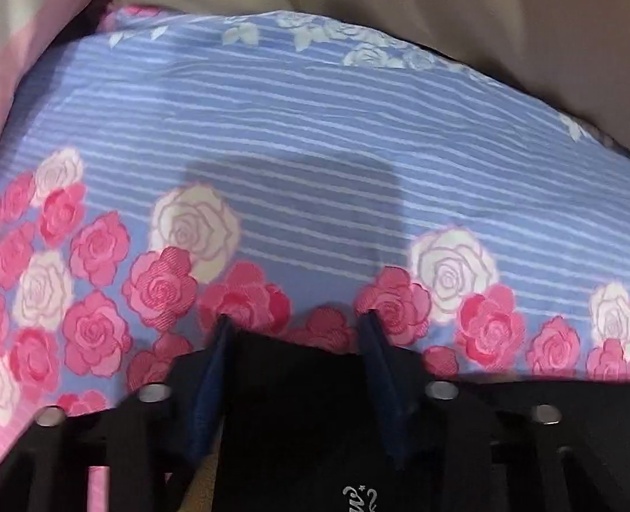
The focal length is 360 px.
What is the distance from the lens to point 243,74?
0.532ft

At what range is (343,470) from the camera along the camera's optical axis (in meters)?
0.10

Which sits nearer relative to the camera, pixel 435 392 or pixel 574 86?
pixel 435 392

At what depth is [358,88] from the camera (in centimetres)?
15.9

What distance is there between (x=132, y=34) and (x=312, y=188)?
160 millimetres

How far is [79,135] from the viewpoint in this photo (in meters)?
0.15

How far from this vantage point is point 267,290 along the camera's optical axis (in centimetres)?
12.9

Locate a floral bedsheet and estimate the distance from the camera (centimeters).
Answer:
(274,145), 14.9 centimeters

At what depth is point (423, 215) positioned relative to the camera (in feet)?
0.46

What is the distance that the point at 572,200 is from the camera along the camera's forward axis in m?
0.14

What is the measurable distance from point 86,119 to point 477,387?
223mm

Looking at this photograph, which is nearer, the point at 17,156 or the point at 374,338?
the point at 374,338

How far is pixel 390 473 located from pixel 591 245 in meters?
0.13

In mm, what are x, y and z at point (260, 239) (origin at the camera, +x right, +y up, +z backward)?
(-21, 6, -136)

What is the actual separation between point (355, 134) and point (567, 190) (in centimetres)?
10.8

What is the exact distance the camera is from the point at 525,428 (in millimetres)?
66

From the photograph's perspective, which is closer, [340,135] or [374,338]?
[374,338]

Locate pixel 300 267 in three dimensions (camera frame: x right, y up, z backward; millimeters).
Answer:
(-5, -4, -132)
